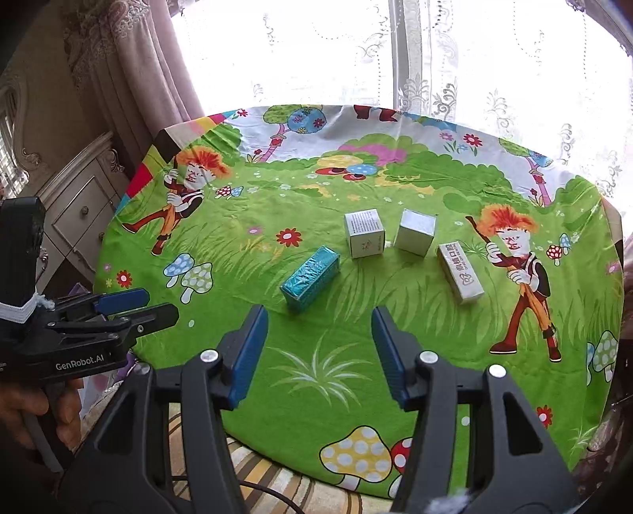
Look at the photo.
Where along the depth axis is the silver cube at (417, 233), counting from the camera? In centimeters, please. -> 26.5 cm
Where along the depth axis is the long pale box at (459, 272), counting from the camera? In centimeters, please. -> 24.5 cm
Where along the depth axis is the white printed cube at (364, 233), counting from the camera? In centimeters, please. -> 26.9 cm
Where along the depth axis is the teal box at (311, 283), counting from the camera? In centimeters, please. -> 24.5 cm
